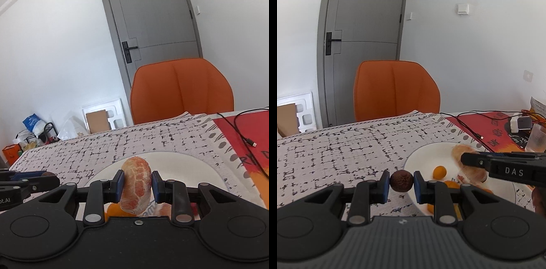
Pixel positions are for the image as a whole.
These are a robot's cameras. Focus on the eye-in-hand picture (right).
(1) Along the viewing direction, how far away is the white plate at pixel [425, 155]?
Solution: Approximately 292mm.
(2) Along the viewing direction, how far away is the wrinkly brown fruit at pixel [401, 180]?
Solution: Approximately 129mm.
(3) Along the viewing direction, how far away is pixel [332, 34]?
Solution: Approximately 1088mm.
(4) Along the viewing direction, how far away is pixel [367, 191]?
Solution: Approximately 83mm.
(5) Along the viewing direction, how far away is pixel [368, 103]?
Solution: Approximately 610mm.
